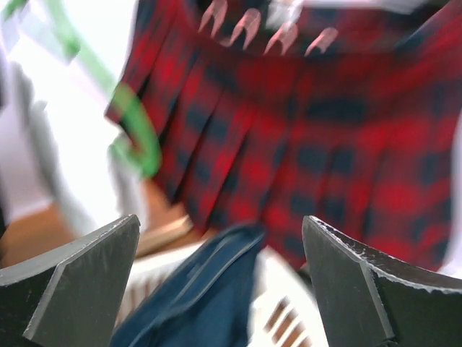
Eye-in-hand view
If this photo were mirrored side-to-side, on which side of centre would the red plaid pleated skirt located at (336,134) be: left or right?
left
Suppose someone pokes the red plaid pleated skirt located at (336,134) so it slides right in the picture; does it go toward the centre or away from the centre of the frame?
away from the centre
